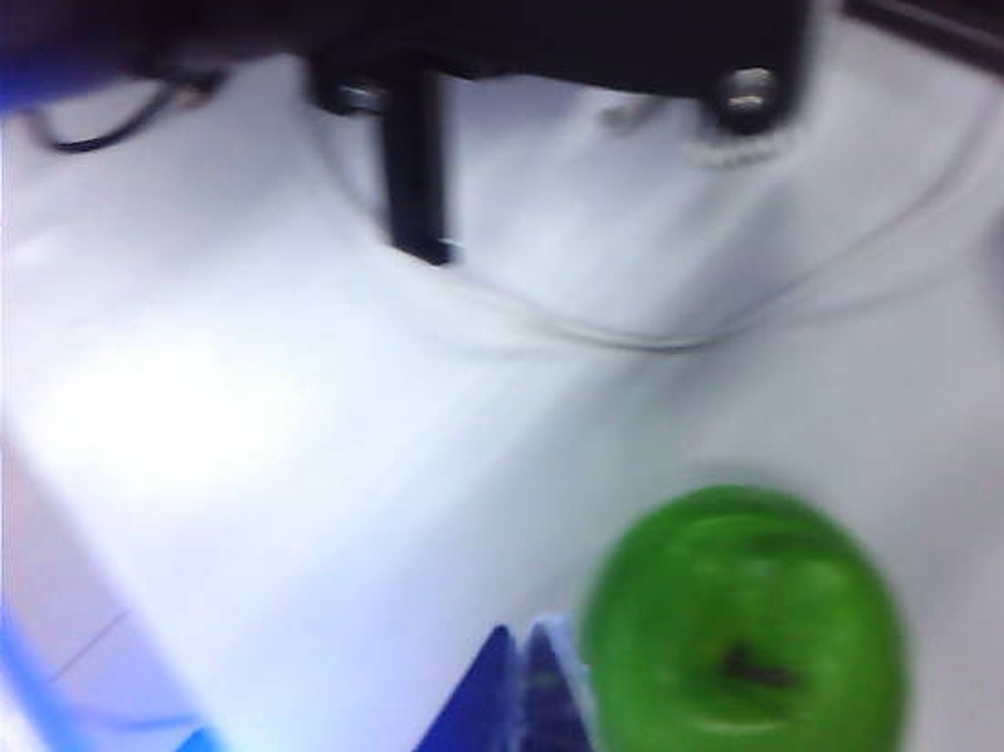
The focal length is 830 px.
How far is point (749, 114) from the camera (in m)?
0.138
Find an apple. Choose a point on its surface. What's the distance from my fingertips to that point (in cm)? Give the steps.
Where the fingertips would meet: pixel (517, 634), depth ≈ 9.6 cm
Apple: pixel (740, 628), depth ≈ 18.5 cm
Ahead = object depth − fingertip depth = 18.5 − 9.6 = 8.9 cm
Right of the fingertips ≈ 4.1 cm
Down from the fingertips ≈ 3.3 cm
Distance = √(ahead² + right² + down²) = √(8.9² + 4.1² + 3.3²) = 10.3 cm
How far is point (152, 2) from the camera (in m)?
0.127
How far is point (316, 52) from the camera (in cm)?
16.3
